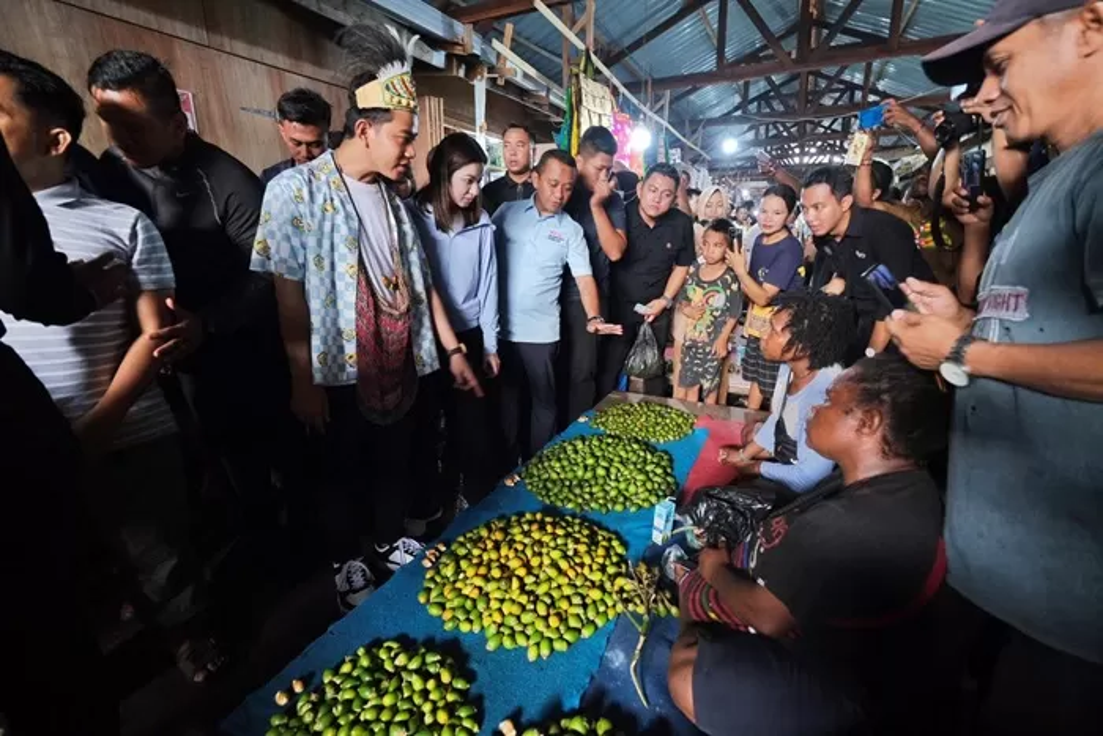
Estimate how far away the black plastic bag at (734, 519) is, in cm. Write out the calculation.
Endpoints: (682, 510), (773, 510)
Real size ≈ 38.0 cm
Size in pixels = 773 - 682 = 91 px
Focal length ≈ 480 px
Depth = focal length × real size / size in pixels = 480 × 38.0 / 91 = 200.4 cm
